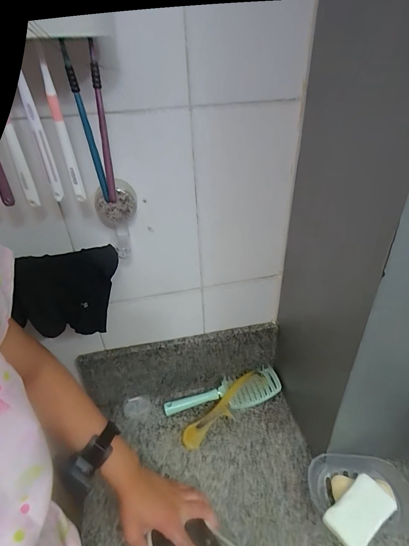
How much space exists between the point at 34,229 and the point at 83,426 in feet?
0.959

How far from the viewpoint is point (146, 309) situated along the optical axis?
0.559m

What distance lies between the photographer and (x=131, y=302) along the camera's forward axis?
0.543 metres

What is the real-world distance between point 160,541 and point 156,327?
0.322 m

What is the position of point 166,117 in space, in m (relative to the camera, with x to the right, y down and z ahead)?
(-0.052, -0.214, 0.419)

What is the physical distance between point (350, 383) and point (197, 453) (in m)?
0.307

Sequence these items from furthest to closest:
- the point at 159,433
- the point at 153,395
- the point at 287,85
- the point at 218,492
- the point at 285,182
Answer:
the point at 153,395 → the point at 159,433 → the point at 218,492 → the point at 285,182 → the point at 287,85

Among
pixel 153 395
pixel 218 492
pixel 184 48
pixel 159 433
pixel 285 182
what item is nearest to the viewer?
pixel 184 48

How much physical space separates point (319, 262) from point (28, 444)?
0.500 m

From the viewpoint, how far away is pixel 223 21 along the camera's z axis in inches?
10.98

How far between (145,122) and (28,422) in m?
0.393

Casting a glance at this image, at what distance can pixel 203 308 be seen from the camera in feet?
1.945

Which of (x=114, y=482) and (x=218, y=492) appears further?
(x=218, y=492)

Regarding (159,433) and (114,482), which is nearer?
(114,482)

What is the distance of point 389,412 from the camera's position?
530 mm

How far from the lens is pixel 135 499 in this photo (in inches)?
17.31

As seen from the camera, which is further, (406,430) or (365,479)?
(406,430)

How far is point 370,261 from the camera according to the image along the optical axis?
0.497 meters

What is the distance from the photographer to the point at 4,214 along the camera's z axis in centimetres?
42.6

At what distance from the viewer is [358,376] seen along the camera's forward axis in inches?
20.96

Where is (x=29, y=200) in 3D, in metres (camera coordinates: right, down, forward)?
(-0.209, -0.086, 0.365)

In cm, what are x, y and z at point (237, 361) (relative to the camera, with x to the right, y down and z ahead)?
(7.3, 19.4, 66.6)

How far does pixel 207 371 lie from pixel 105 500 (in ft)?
0.930
